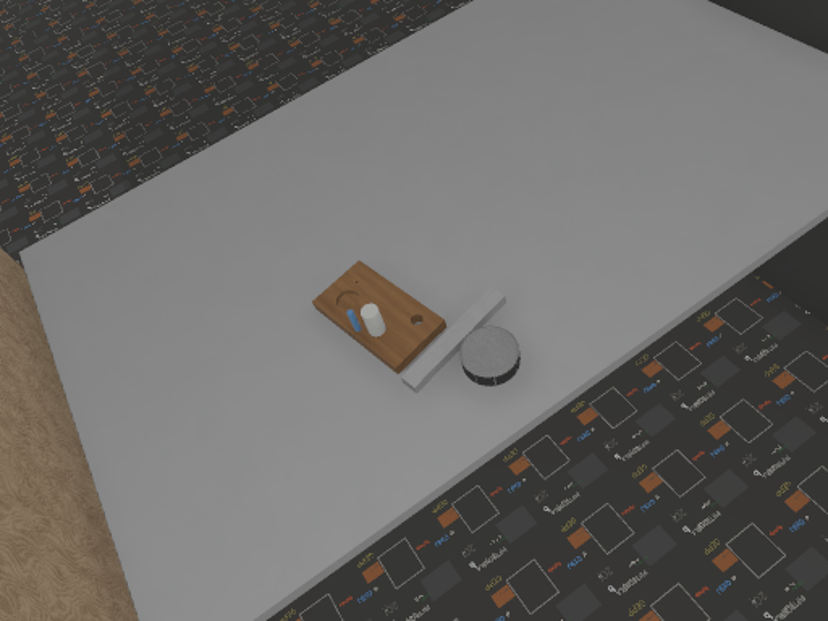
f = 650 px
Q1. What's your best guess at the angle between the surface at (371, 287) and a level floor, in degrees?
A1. 0 degrees.

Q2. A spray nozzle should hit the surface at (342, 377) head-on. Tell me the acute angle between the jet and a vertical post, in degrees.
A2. 0 degrees.

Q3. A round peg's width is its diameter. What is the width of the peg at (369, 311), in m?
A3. 0.027 meters.

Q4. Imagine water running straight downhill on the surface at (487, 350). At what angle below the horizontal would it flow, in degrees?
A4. 0 degrees.

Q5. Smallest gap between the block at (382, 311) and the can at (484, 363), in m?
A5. 0.052 meters.

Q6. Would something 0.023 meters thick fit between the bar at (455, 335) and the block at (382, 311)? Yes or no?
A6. No.

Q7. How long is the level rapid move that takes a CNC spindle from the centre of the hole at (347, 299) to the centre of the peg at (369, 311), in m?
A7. 0.082 meters.

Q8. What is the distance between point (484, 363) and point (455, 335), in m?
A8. 0.077 meters.

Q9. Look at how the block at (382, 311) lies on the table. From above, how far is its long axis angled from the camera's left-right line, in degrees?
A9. 45 degrees.

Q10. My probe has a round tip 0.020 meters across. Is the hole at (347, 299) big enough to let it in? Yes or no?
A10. Yes.

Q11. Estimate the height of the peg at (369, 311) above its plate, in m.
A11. 0.050 meters.

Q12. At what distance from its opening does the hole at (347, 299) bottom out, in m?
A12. 0.008 meters.

